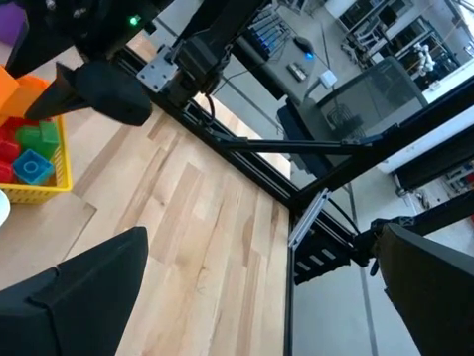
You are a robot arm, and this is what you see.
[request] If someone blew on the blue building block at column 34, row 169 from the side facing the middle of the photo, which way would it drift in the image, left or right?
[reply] left
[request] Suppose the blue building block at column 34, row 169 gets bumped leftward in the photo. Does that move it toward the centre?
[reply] no
